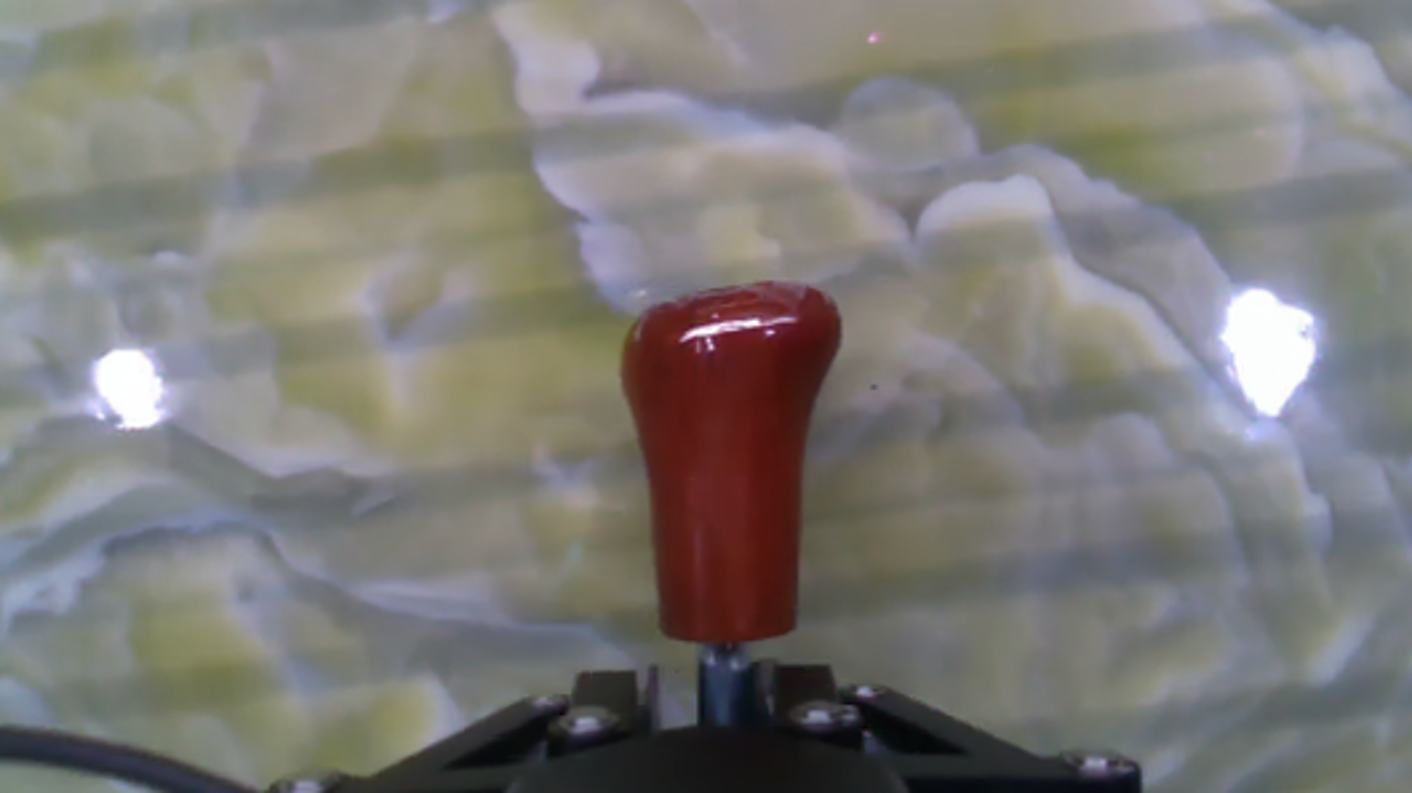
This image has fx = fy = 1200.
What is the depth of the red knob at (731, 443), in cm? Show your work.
Physical size: about 6.7 cm
Edge pixels: (731, 289), (731, 642)
Size in the image = 642 - 289 = 353 px
Depth = focal length * physical size / size in the image = 1200 * 6.7 / 353 = 22.8 cm
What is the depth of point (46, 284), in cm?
29.6
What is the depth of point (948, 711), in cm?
29.3
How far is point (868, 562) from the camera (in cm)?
29.3
